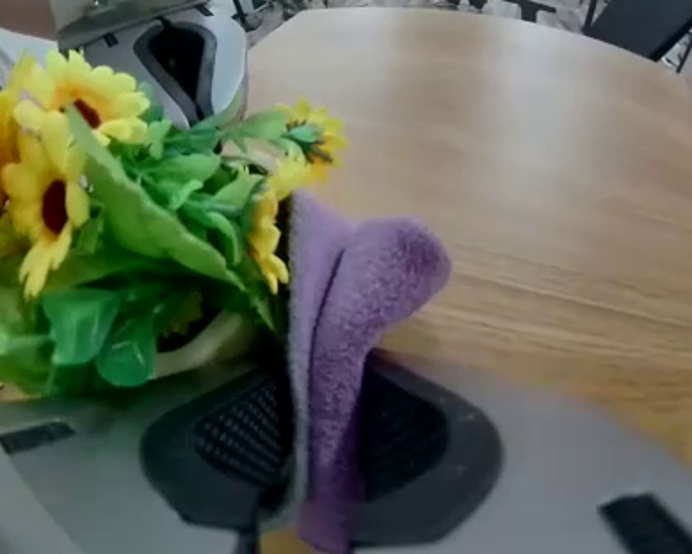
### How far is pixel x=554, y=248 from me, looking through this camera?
About 15.4 cm.

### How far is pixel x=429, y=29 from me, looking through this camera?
About 28.4 cm.

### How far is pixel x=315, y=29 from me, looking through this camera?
About 32.7 cm.

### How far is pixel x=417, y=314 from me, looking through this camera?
About 15.4 cm.

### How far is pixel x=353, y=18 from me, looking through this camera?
About 32.8 cm.

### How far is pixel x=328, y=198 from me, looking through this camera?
About 19.0 cm.

